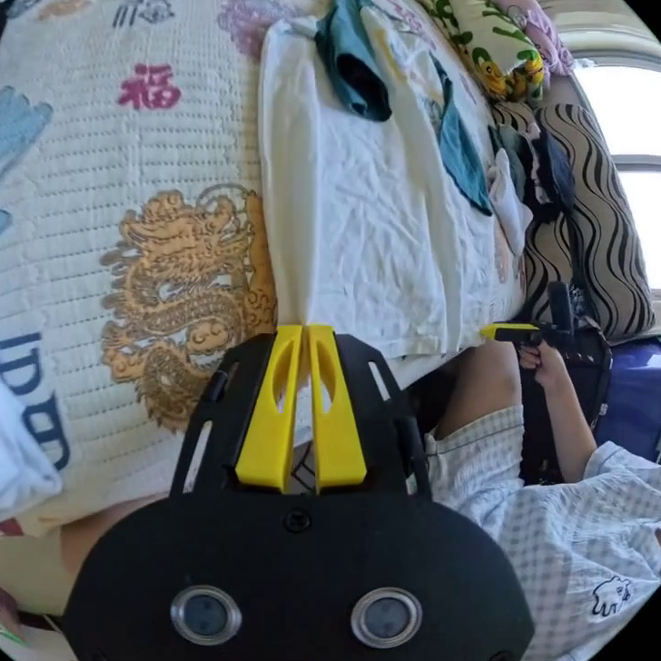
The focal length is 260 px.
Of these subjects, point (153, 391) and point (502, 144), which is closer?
point (153, 391)

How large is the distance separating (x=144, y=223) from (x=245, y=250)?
8.9 centimetres

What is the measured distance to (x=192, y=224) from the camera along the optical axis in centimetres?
17.8

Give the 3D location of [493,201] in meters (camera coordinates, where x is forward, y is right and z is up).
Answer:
(0.655, 0.522, 0.393)

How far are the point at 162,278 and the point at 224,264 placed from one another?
0.175ft

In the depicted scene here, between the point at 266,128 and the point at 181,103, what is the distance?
3.44 inches

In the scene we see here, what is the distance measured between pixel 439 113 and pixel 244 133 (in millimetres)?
512

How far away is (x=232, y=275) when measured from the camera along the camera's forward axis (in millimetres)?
205

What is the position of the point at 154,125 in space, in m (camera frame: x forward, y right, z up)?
(0.138, -0.144, 0.173)

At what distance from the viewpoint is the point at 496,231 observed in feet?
2.282

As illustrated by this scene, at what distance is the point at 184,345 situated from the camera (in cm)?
18.0

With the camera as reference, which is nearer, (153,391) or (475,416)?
(153,391)

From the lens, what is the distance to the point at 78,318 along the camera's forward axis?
12.5cm

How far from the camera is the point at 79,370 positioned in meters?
0.125

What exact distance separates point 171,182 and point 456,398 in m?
0.819

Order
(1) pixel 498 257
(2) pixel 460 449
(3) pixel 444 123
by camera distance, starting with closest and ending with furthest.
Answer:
(3) pixel 444 123, (2) pixel 460 449, (1) pixel 498 257

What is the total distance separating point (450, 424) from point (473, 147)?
771 millimetres

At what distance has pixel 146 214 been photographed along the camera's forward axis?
0.152m

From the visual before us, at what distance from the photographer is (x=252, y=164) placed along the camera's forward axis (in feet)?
0.673

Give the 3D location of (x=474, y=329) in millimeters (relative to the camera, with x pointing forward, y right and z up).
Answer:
(580, 355, 1)

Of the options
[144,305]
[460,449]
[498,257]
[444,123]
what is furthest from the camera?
[498,257]

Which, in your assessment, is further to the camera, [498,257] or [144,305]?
[498,257]

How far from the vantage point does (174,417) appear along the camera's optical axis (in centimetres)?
17.0
